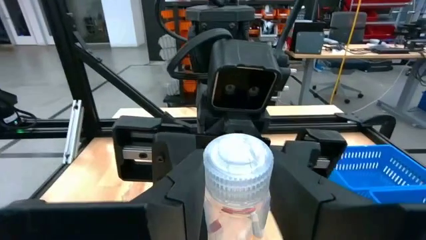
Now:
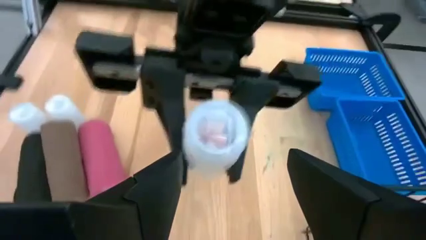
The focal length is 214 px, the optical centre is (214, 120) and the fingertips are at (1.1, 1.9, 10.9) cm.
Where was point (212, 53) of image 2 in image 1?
[234, 122]
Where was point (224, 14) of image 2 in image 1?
[240, 90]
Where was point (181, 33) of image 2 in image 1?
[203, 114]
